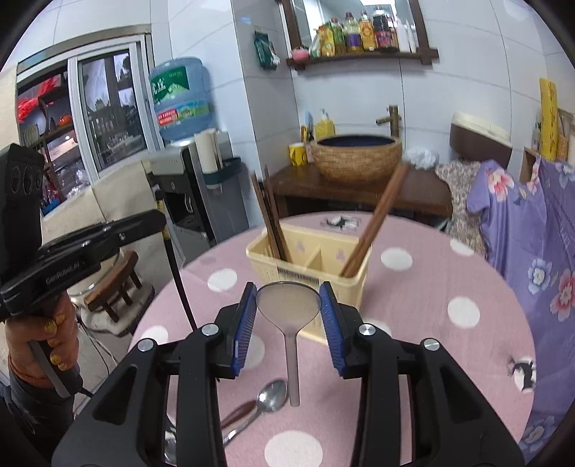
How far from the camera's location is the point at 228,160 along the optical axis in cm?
94.5

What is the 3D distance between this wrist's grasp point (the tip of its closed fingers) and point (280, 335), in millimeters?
239

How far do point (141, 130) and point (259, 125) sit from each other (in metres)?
0.674

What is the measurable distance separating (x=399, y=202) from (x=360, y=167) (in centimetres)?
18.1

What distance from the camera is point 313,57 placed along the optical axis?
0.823 meters

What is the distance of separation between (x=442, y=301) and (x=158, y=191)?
438 millimetres

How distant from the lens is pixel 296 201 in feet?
3.347

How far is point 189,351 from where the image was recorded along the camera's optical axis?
0.064m

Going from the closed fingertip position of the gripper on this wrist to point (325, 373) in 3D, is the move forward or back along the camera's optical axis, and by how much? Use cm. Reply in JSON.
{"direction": "forward", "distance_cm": 13.2}

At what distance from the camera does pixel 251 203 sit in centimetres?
112.7

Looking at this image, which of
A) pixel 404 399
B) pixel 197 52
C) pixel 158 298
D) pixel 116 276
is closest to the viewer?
pixel 404 399

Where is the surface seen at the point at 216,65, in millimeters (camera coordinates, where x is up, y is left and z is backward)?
(768, 332, -761)

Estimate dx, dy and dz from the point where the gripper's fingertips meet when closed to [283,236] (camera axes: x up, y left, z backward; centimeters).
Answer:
(3.1, 0.9, -18.5)

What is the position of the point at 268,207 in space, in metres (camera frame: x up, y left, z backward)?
(0.033, 0.027, -0.297)

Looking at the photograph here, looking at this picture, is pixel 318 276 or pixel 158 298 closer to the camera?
pixel 318 276

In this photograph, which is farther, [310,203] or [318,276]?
[310,203]

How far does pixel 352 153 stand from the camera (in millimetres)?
696

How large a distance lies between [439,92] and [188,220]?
142.5 centimetres

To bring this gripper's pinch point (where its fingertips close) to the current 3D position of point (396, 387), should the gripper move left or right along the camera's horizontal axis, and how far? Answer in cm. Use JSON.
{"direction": "right", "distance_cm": 3.1}

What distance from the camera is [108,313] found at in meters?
0.475

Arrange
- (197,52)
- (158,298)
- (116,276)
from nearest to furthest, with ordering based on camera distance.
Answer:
(158,298), (116,276), (197,52)

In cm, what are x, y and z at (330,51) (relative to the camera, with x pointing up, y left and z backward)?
(85.1, -19.9, -76.8)

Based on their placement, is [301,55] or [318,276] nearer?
[318,276]

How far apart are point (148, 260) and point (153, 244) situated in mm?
94

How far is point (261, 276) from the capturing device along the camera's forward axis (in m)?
0.283

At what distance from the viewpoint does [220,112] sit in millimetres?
906

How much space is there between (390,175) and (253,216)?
715 mm
